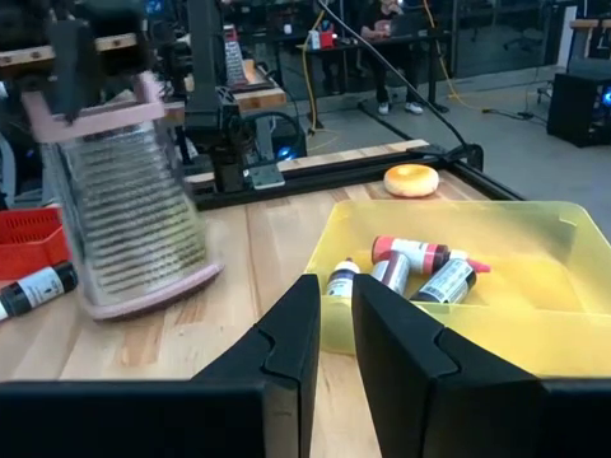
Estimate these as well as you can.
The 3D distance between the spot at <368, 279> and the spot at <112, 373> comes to 34.8 cm.
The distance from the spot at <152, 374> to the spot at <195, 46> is 44.6 cm.
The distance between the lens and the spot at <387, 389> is 7.9 cm.
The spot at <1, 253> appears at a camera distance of 51.4 cm.
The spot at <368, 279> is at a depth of 10.2 cm.
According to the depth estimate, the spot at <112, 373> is 37.1 cm from the camera.
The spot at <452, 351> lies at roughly 6.7 cm from the camera.
